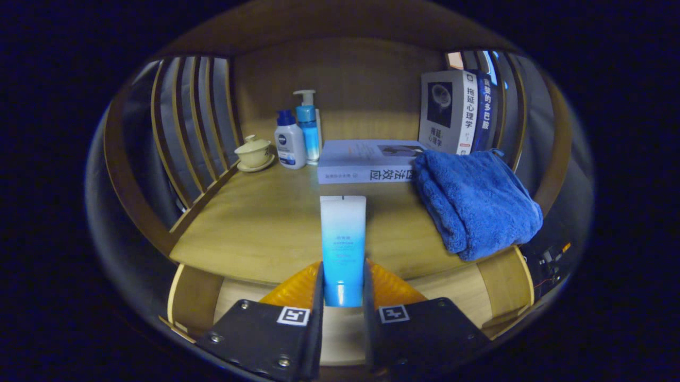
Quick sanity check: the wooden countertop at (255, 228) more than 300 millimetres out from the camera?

no

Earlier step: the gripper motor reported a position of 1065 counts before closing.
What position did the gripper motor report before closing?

The gripper motor reported a position of 1065 counts.

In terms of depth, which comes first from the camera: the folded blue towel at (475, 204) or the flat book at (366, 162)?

folded blue towel

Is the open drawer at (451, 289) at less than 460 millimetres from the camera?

yes

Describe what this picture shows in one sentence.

A gripper holds a white-and-blue tube in front of a wooden surface with a lidded cup, two bottles, some books and a blue towel on it.

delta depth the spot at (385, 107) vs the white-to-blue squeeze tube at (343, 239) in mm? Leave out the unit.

223

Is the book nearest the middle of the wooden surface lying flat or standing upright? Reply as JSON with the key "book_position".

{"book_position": "lying flat"}

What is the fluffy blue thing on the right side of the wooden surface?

It is a blue towel.

